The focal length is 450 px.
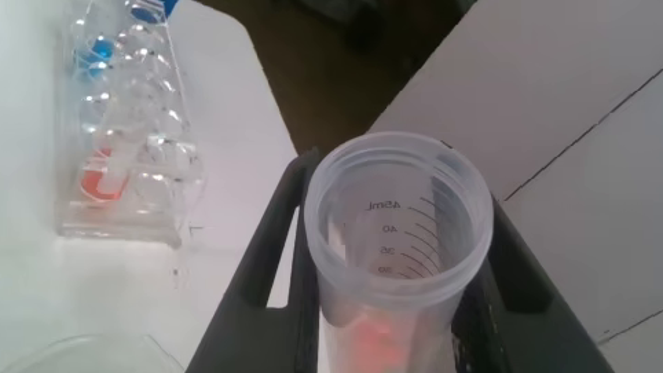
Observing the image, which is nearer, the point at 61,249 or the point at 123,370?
the point at 123,370

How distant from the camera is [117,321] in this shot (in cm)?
29.0

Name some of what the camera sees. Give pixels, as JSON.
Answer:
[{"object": "red-bottomed tube", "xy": [395, 267]}]

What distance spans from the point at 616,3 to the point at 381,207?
106.6cm

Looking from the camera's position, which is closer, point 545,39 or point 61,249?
point 61,249

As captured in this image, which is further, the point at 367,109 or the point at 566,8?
the point at 367,109

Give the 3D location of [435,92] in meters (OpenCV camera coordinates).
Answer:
(0.267, -0.240, 1.144)

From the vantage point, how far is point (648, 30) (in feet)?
2.99

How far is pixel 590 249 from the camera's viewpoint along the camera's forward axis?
97.8cm

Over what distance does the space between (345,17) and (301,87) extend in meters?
1.21

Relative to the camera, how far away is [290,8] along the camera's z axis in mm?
3083

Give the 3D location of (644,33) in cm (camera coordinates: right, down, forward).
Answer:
(65.7, -32.1, 91.6)

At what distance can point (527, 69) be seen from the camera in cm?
103.2

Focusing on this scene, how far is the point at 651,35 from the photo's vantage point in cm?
91.2

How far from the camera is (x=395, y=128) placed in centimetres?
122.8

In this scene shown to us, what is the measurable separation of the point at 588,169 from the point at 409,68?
2.69 meters

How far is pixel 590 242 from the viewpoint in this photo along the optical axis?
3.214 ft

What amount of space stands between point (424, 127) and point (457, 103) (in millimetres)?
107
